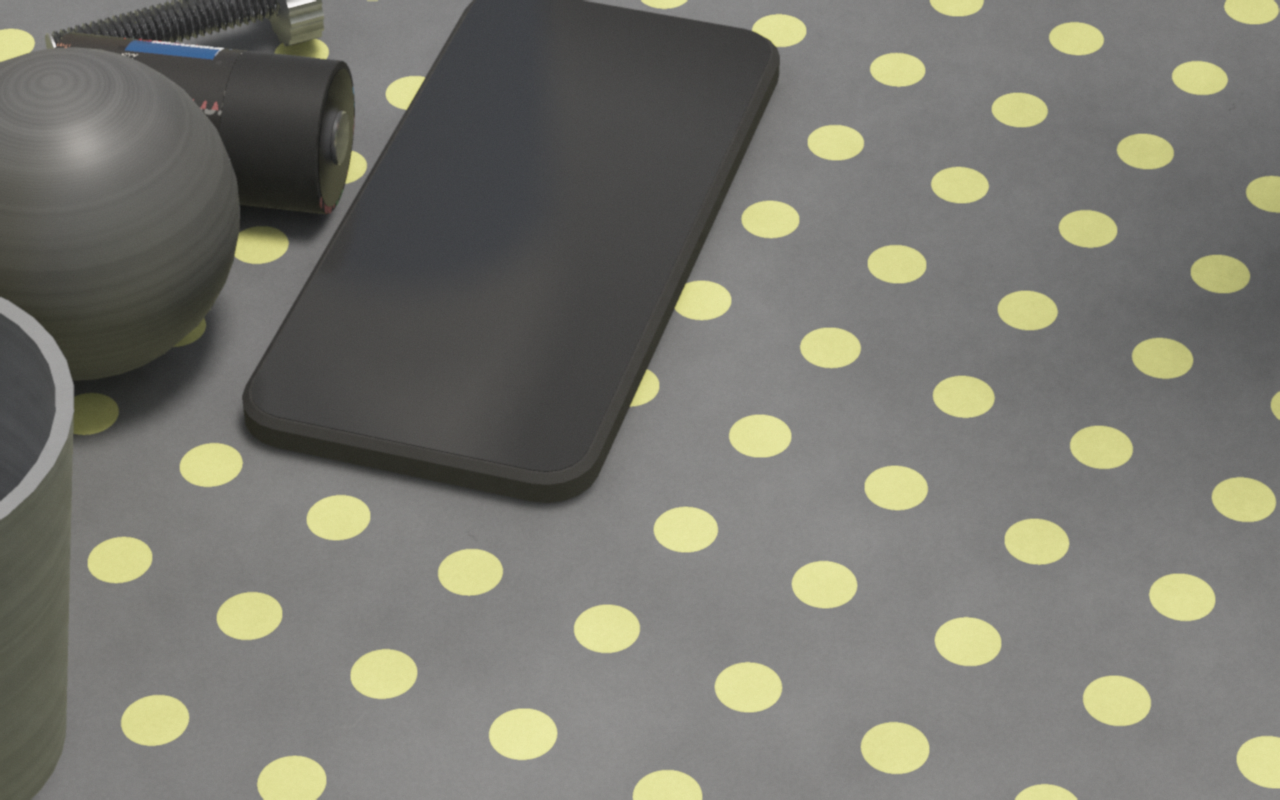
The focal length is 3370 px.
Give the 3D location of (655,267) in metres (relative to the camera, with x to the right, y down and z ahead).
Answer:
(0.003, -0.028, 0.701)

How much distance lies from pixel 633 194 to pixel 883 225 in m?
0.054

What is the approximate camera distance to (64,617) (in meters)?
0.590

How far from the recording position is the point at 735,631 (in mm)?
636

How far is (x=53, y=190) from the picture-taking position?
643 mm

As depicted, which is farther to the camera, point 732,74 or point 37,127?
point 732,74

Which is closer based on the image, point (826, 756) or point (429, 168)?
point (826, 756)

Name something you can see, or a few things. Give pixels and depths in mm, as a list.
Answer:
- phone (517, 248): 706 mm

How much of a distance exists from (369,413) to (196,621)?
0.191 ft

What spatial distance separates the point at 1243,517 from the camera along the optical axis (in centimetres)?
65.7

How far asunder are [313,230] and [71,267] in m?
0.088

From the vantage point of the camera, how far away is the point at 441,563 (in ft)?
2.132

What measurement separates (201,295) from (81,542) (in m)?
0.054

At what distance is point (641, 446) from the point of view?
2.209 ft

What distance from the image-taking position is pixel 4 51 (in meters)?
0.772

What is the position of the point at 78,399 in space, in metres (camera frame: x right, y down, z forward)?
(-0.114, 0.000, 0.685)

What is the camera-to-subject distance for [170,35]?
75.7 cm

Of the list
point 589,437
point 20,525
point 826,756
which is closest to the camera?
point 20,525
